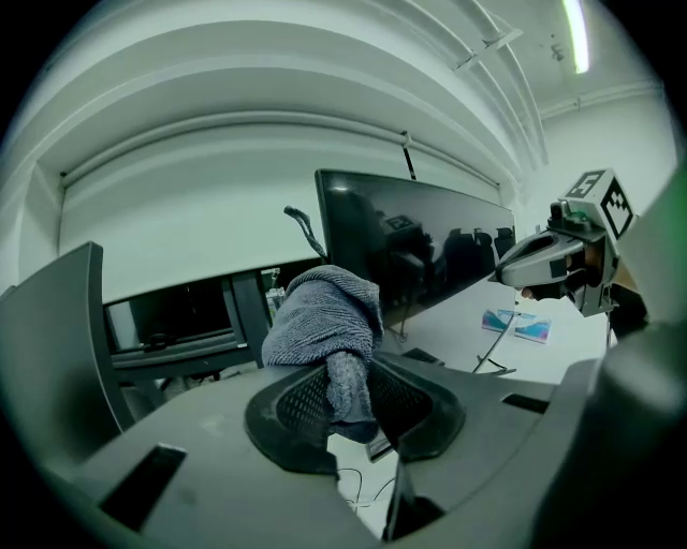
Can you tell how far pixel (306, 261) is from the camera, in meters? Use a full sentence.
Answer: In camera coordinates, pixel (306, 261) has a depth of 0.528 meters.
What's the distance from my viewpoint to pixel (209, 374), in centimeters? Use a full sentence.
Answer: Pixel (209, 374) has a depth from the camera of 43.9 centimeters.
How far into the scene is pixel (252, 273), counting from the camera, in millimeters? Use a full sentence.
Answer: The distance from the camera to pixel (252, 273) is 479 millimeters.
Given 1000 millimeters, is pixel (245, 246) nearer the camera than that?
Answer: yep
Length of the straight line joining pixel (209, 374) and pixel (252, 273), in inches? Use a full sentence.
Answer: The segment joining pixel (209, 374) and pixel (252, 273) has a length of 17.0 inches.
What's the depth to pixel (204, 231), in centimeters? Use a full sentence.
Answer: Seen from the camera, pixel (204, 231) lies at a depth of 39.0 centimeters.
